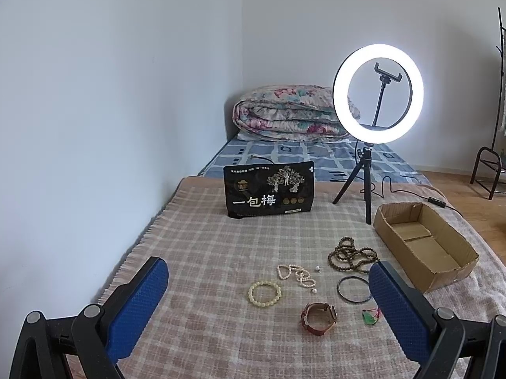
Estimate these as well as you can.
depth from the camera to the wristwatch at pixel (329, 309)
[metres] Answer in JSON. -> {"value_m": 0.358}
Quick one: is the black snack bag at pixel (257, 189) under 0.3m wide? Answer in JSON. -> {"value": true}
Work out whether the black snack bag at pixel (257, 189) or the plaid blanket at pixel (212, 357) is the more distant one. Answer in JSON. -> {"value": "black snack bag"}
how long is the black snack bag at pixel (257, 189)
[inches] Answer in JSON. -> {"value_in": 9.2}
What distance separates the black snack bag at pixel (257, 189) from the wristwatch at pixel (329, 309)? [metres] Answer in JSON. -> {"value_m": 0.358}
